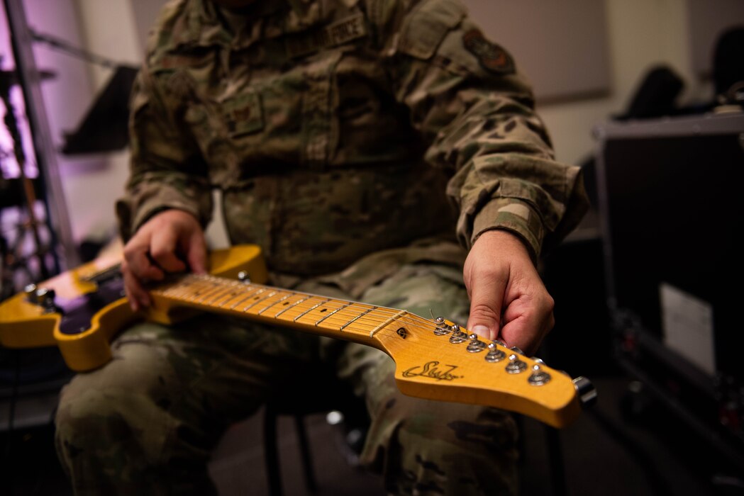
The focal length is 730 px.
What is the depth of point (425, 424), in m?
0.815
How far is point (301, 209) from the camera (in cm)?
115.7
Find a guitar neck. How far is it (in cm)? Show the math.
Pixel: (400, 340)
Endpoints: (153, 289), (585, 402)
Span in pixels = √((585 − 153)² + (402 − 289)²) = 447 px
Physical span ≈ 41.7 cm
Distance from the camera = focal length × physical span ÷ span in pixels = 730 × 41.7 ÷ 447 = 68.1 cm
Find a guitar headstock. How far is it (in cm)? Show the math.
Pixel: (484, 374)
Endpoints: (382, 346), (591, 402)
Span in pixels = √((591 − 382)² + (402 − 346)²) = 216 px
Physical span ≈ 18.4 cm
Distance from the camera = focal length × physical span ÷ span in pixels = 730 × 18.4 ÷ 216 = 62.2 cm
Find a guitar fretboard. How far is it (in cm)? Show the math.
Pixel: (291, 308)
Endpoints: (154, 290), (431, 330)
Span in pixels = √((431 − 154)² + (330 − 290)²) = 280 px
Physical span ≈ 31.6 cm
Distance from the camera = focal length × physical span ÷ span in pixels = 730 × 31.6 ÷ 280 = 82.4 cm
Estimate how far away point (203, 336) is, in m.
1.084
